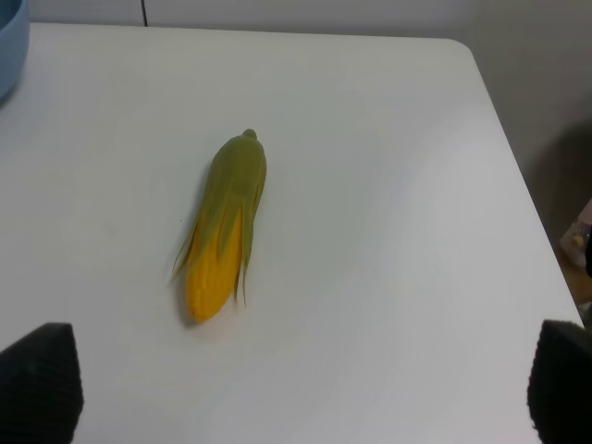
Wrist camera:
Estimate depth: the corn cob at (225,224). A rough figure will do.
Its depth is about 0.42 meters.
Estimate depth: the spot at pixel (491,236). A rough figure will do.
Its depth is about 0.49 meters.
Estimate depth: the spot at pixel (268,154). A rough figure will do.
Its depth is about 0.54 meters.
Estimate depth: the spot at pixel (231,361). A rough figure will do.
Its depth is about 0.40 meters.
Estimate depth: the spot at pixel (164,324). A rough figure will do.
Its depth is about 0.41 meters.
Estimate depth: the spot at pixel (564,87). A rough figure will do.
Its depth is about 0.80 meters.
